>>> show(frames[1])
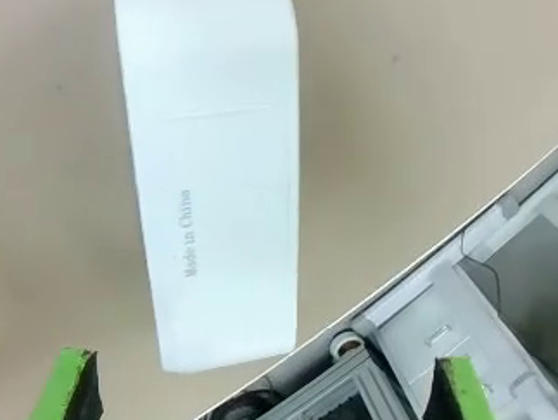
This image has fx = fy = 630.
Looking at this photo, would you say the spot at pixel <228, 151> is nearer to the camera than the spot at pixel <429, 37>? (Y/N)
Y
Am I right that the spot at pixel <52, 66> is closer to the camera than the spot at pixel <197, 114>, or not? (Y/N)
N
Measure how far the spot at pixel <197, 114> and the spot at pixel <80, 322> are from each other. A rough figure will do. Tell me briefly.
roughly 15 cm
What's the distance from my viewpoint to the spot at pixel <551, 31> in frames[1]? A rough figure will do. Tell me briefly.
Somewhere near 24 cm.
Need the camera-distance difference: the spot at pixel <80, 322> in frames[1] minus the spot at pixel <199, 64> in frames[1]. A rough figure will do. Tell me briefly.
Looks like 12 cm.
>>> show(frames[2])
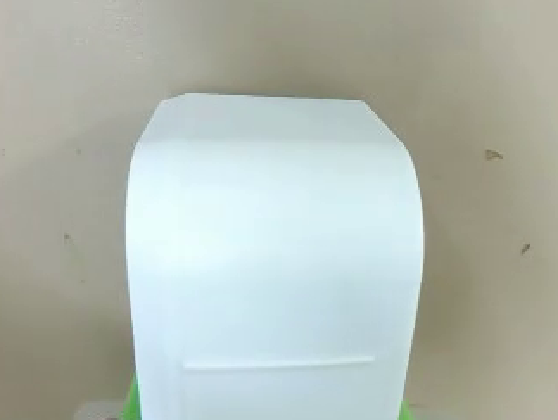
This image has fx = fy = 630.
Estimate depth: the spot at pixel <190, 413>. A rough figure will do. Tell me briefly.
9 cm or so.
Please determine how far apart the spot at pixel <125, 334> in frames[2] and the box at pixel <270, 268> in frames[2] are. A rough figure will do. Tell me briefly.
Straight line: 10 cm.
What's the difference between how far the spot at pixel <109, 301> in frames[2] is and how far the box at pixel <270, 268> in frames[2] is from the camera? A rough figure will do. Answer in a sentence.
That's about 8 cm.
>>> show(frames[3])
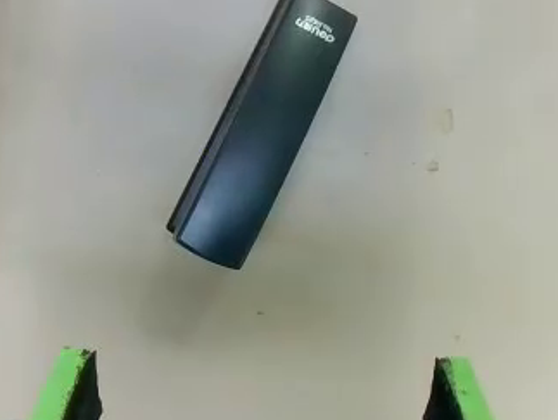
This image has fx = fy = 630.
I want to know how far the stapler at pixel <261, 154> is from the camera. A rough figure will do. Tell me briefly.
Maybe 25 cm.
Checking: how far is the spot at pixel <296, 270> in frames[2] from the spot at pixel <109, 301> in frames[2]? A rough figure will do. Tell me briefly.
Close to 10 cm.
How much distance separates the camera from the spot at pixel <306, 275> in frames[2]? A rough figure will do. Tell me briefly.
About 9 cm.
